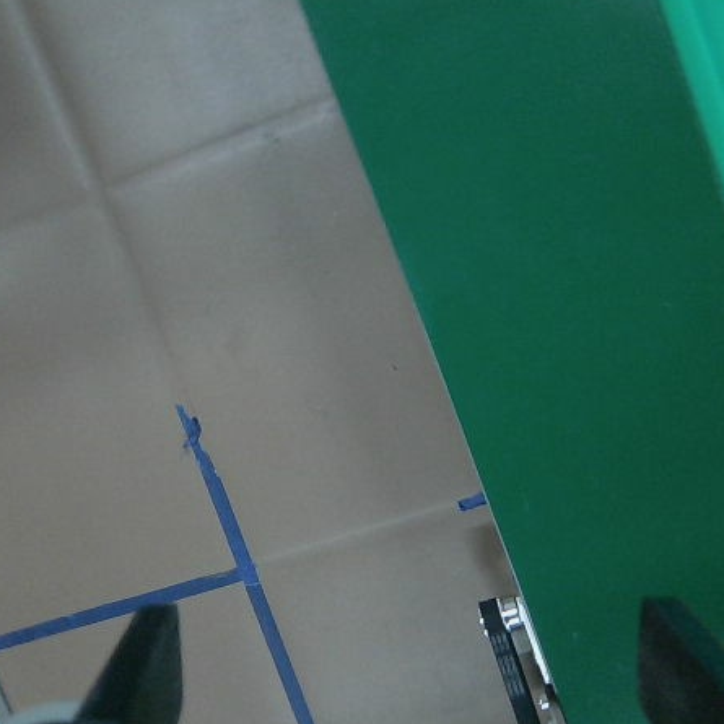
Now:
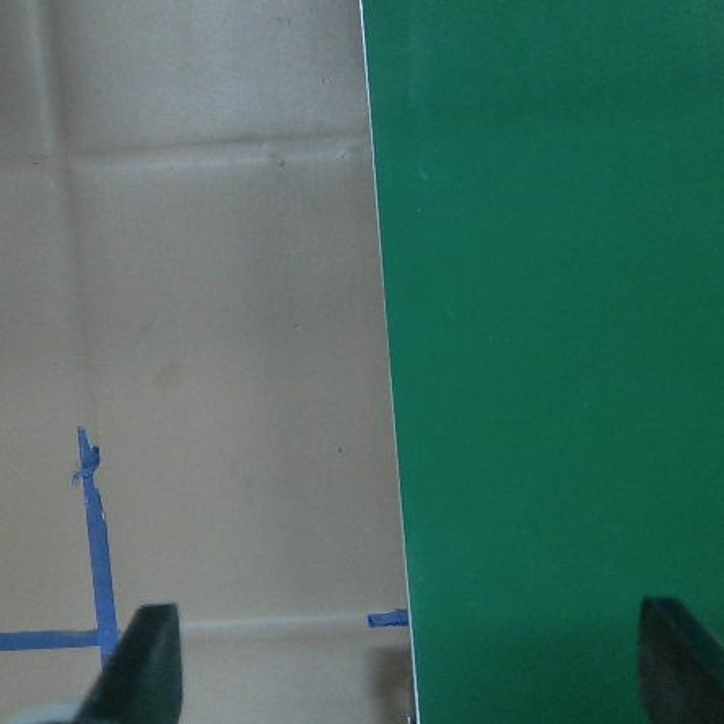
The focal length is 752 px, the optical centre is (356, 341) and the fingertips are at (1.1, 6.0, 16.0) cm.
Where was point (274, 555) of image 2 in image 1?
[363, 470]
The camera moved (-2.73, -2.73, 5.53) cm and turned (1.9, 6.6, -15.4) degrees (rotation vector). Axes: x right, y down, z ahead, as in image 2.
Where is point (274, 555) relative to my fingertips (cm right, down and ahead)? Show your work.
Same point in image 1: (363, 470)
Lens distortion: small
Corrected for the turn = (363, 470) rotated by (-1.9, -6.6, 15.4) degrees = (238, 482)
Shift in y = 482 − 555 = -73 px
Pixels from centre = 482 − 341 = 141 px
Depth = (focal length × move down − pixels from centre × move ahead) ÷ shift = (752 × (-2.73) − 141 × 5.53) ÷ (-73) = (-2052.96 − 779.73) ÷ (-73) = -2832.69 ÷ (-73) = 38.8 cm
Right of the camera = (x − centre x) × depth ÷ focal length = (274 − 356) × 38.8 ÷ 752 = -4.2 cm
Down from the camera = (y − centre y) × depth ÷ focal length = (555 − 341) × 38.8 ÷ 752 = 11.0 cm
From the fingertips = (right, down, depth) − fingertips = (-4.2, 11.0, 38.8) − (1.1, 6.0, 16.0) = (-5.3, 5.0, 22.8) cm
Between the fingers? no
